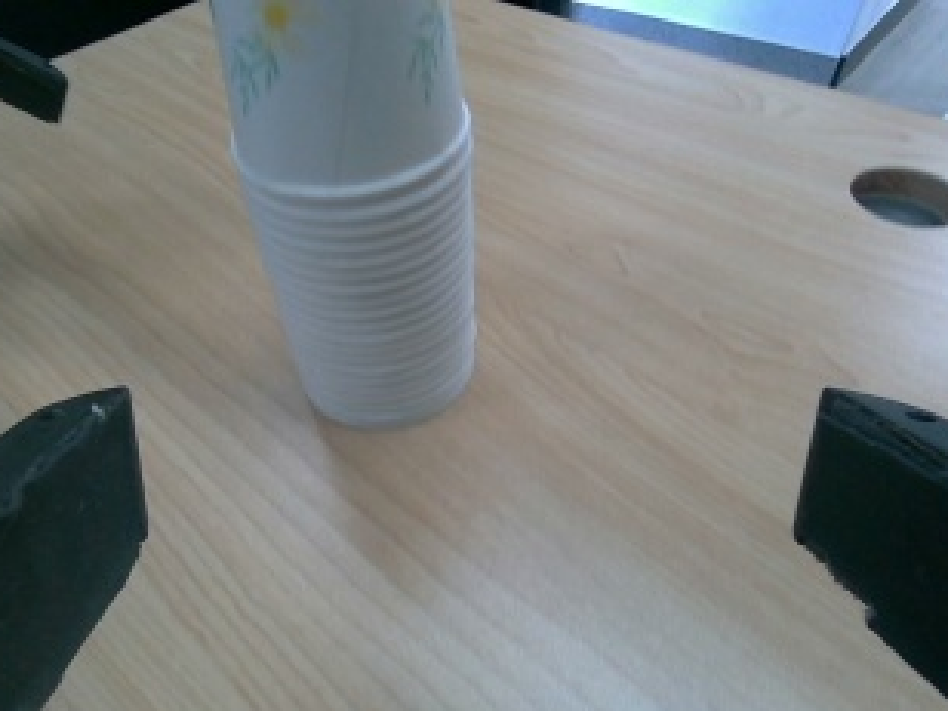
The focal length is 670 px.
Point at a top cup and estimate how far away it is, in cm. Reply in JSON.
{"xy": [340, 66], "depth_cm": 15.6}
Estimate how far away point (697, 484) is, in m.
0.228
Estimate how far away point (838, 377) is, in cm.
25.3
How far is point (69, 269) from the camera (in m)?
0.340
